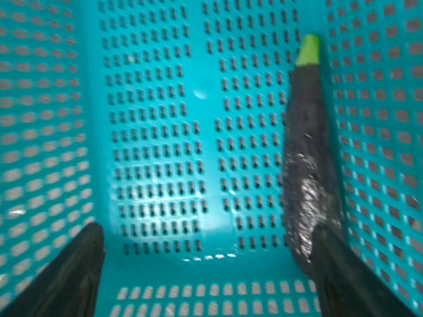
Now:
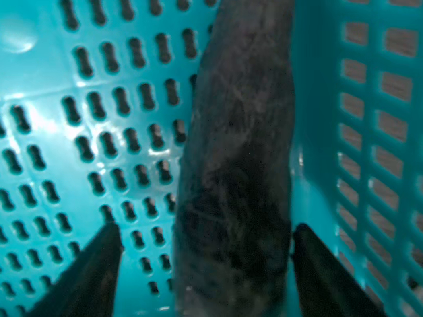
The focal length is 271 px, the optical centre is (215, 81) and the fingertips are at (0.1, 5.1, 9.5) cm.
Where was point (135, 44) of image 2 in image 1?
[247, 99]
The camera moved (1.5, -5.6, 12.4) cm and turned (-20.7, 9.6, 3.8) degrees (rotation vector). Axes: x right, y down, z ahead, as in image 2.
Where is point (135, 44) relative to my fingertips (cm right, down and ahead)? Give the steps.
In image 1: (247, 99)
Lens distortion: small
With the camera's turn undone = (247, 99) rotated by (20.7, -9.6, -3.8) degrees = (199, -2)
Shift in x = 199 − 135 = 64 px
Pixels from centre = 199 − 215 = -16 px
Depth = (focal length × move right − pixels from centre × move ahead) ÷ shift = (271 × 1.5 − (-16) × 12.4) ÷ 64 = (406.5 − (-198.4)) ÷ 64 = 604.9 ÷ 64 = 9.5 cm
Right of the camera = (x − centre x) × depth ÷ focal length = (135 − 215) × 9.5 ÷ 271 = -2.8 cm
Down from the camera = (y − centre y) × depth ÷ focal length = (44 − 81) × 9.5 ÷ 271 = -1.3 cm
From the fingertips = (right, down, depth) − fingertips = (-2.8, -1.3, 9.5) − (0.1, 5.1, 9.5) = (-2.9, -6.4, 0.0) cm
Is that point where the fingertips would close? no
